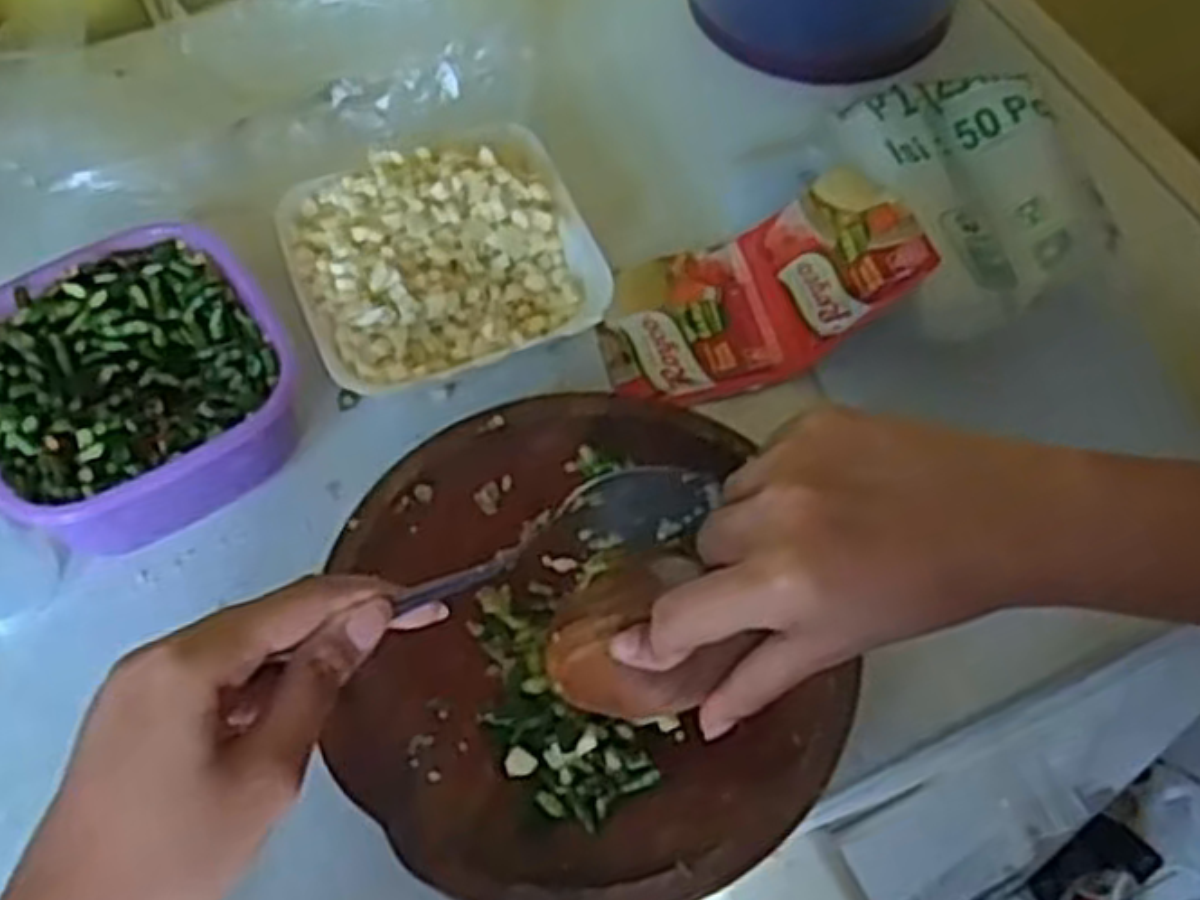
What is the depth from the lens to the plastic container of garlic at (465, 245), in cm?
54.4
